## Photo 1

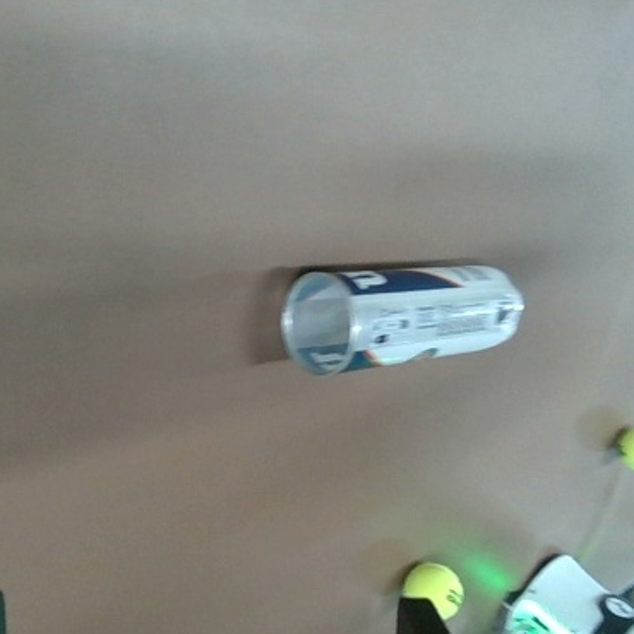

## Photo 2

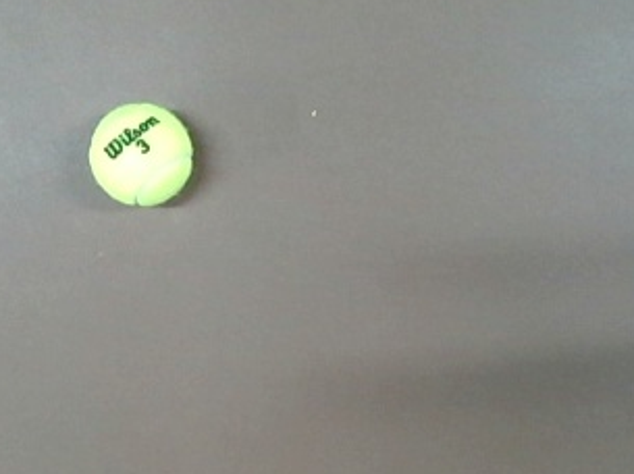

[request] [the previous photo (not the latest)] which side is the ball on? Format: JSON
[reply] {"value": "right"}
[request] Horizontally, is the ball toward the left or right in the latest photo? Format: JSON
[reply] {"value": "left"}
